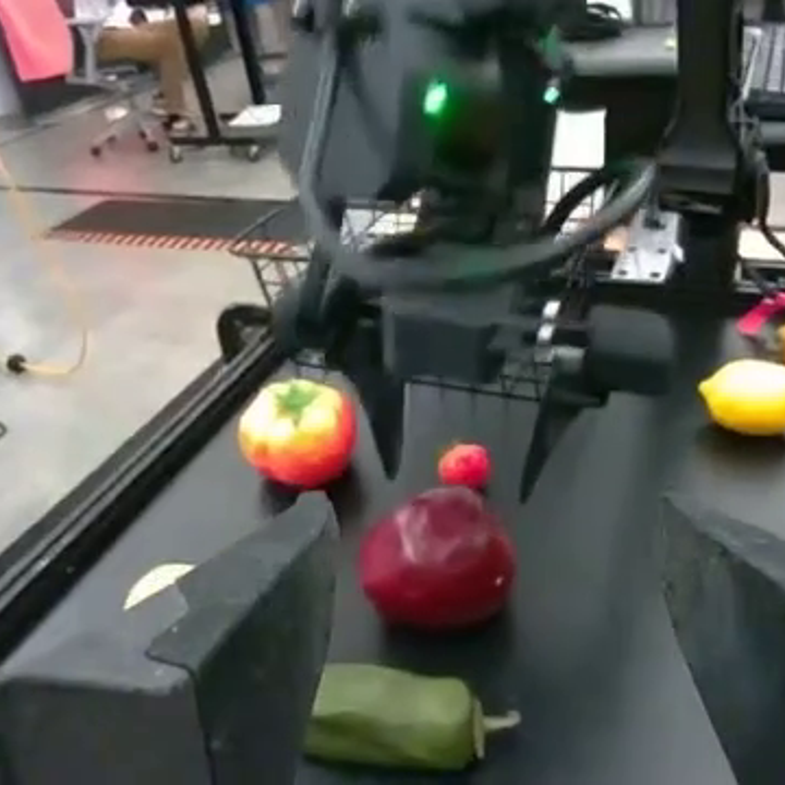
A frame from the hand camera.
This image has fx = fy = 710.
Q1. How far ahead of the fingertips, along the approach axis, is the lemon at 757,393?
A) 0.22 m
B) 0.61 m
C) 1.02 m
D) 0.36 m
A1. D

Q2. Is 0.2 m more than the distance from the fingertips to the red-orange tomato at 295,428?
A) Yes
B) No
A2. B

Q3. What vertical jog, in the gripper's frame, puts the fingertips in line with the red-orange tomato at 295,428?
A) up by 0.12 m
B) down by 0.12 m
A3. B

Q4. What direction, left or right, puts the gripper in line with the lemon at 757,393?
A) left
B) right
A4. B

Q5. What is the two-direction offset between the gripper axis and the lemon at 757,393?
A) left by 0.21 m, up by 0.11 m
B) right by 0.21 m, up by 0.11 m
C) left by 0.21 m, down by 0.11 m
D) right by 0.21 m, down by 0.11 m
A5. D

